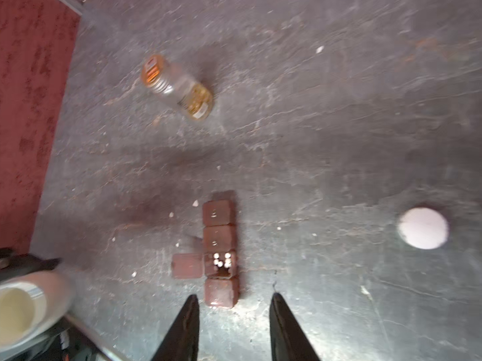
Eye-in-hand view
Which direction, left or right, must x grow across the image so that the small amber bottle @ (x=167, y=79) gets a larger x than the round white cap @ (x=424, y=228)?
Left.

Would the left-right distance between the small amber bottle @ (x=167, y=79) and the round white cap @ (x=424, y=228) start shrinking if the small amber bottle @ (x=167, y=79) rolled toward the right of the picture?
Yes.

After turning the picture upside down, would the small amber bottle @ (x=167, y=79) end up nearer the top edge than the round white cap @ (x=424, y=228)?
No.

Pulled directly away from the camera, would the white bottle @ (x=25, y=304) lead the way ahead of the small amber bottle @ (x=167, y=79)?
No.

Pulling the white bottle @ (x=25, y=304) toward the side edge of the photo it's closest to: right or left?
Left.

